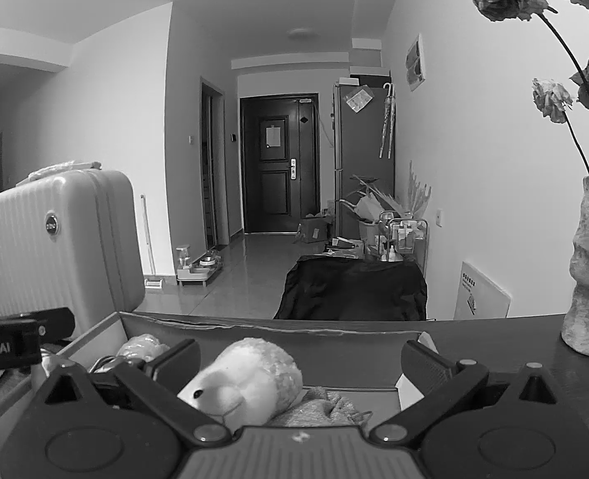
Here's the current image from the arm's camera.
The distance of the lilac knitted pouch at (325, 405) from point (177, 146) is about 287 cm.
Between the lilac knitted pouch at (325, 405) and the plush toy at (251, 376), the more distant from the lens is the lilac knitted pouch.
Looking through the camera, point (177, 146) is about 264 cm away.
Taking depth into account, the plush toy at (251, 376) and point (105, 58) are 335 cm apart.
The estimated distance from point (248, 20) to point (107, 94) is 166 cm.
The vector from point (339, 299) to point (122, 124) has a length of 251 cm.
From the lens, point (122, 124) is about 236 cm away.
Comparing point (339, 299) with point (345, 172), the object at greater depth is point (345, 172).
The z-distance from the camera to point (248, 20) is 273 cm.
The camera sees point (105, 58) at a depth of 222 cm.
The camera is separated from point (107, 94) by 230 cm.
